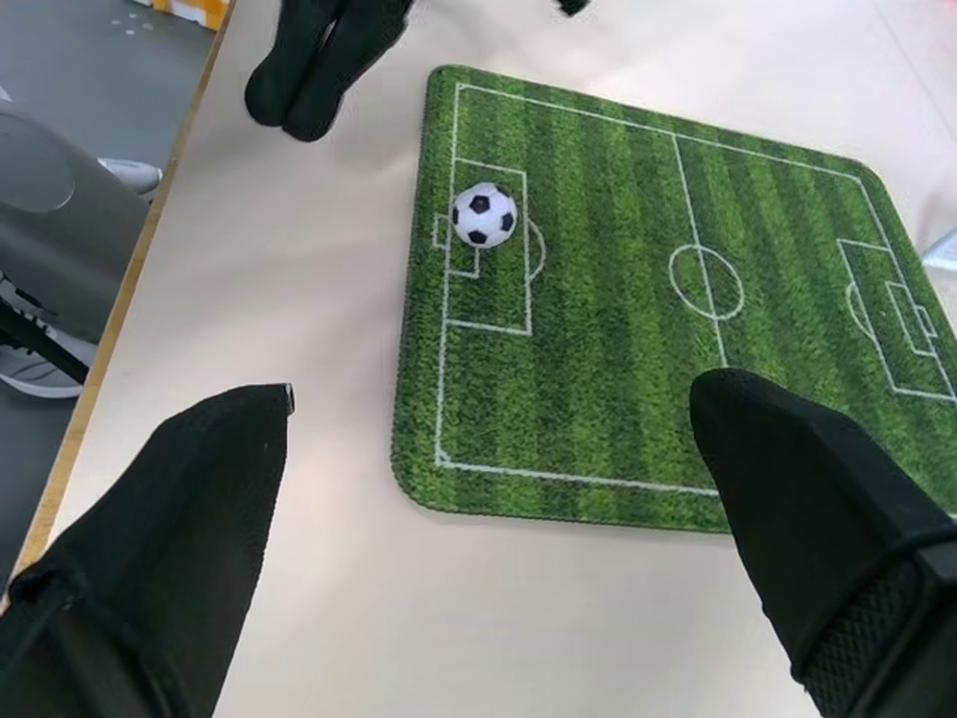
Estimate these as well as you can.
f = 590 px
Question: Work out how far the soccer ball at (x=483, y=210) is from the camera's viewpoint. Give it in millimetres. Roughly is fine. Answer in JSON.
Answer: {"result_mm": 194}

Question: Please work out how wide the soccer ball at (x=483, y=210) is. Give it in millimetres. Roughly is fine. Answer in JSON.
Answer: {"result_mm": 22}

